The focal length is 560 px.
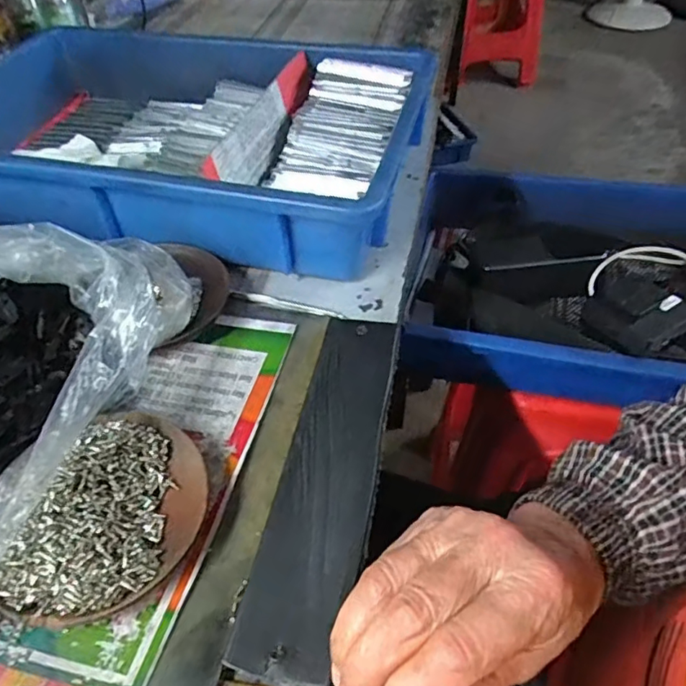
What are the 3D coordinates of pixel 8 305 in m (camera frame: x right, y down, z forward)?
(-0.214, -0.023, 0.356)

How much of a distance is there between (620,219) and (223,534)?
0.59 meters

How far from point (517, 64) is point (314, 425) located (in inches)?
90.63

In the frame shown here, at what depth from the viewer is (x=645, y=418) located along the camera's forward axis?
336 millimetres

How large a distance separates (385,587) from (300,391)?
0.547ft

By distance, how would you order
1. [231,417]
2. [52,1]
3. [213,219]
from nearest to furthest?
1. [231,417]
2. [213,219]
3. [52,1]

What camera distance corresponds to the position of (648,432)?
0.986ft

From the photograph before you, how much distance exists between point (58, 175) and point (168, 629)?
1.087 ft

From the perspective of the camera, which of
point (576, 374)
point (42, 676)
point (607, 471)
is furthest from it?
point (576, 374)

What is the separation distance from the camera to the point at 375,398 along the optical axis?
0.34 metres

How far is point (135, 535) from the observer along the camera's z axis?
0.902ft

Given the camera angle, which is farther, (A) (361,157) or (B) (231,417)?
(A) (361,157)

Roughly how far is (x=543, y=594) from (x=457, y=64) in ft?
7.61

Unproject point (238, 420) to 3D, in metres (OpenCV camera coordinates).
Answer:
(-0.064, 0.048, 0.339)

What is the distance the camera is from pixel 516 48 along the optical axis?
213.9 centimetres

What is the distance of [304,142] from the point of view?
0.51 meters

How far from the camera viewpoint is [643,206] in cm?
65.0

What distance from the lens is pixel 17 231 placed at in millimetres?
324

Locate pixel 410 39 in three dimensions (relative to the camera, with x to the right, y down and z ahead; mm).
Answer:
(98, -442, 846)

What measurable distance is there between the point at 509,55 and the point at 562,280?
6.339ft

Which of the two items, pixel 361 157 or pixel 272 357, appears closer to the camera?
pixel 272 357

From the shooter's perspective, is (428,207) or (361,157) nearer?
(361,157)

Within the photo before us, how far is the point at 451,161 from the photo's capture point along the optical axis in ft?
6.15
